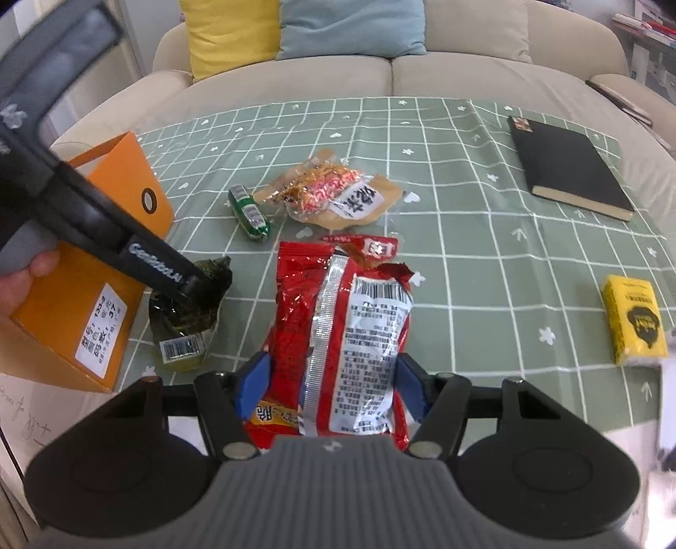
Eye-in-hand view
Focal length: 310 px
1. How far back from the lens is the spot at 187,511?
37 mm
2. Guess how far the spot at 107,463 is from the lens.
43 mm
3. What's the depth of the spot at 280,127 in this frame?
444 mm
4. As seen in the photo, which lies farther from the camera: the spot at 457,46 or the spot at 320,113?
the spot at 457,46
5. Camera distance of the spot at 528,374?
168 mm
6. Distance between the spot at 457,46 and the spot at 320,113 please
603 mm
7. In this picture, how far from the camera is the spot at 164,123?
582 mm
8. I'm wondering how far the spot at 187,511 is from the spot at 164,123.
769 mm
